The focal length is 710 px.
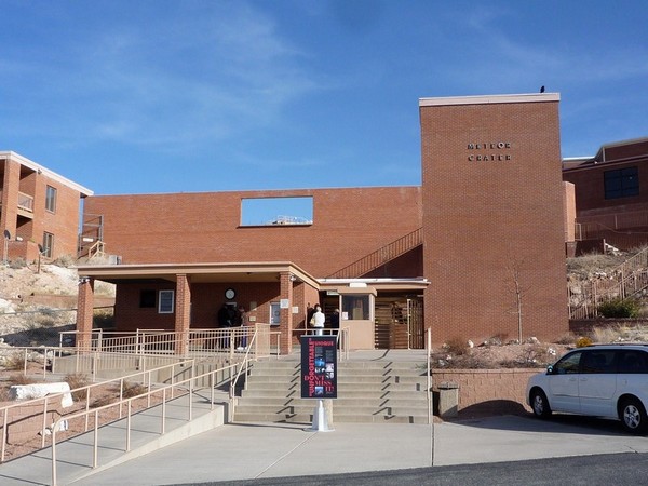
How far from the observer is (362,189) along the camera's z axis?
128 ft

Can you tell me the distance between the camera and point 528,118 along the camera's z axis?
30.7 m

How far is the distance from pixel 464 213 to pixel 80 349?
1658 cm

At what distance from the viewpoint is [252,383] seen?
18.7m

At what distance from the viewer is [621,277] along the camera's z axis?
108 feet

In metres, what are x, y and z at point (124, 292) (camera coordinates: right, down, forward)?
(-8.54, 2.11, 30.53)

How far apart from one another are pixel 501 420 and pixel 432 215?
15242 millimetres

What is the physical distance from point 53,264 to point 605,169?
124 ft

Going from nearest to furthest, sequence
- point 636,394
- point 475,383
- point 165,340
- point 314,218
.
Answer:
point 636,394 < point 475,383 < point 165,340 < point 314,218

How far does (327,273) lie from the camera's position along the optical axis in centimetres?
3741

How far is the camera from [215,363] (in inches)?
809

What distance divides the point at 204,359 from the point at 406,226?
62.0 ft

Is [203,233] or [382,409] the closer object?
[382,409]

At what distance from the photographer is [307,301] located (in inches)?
1171

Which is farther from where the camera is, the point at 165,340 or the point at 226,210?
the point at 226,210

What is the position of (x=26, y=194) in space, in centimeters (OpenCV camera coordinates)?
(-1848, -299, 4425)

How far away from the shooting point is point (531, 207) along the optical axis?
30.4m

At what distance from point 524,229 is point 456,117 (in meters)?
5.69

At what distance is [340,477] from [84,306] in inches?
764

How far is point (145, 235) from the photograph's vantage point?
41.5 m

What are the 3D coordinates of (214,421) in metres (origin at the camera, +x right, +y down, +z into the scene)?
(-2.41, 3.93, 15.67)

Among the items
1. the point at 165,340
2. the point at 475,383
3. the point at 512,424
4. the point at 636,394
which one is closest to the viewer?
the point at 636,394

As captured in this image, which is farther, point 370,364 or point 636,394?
point 370,364
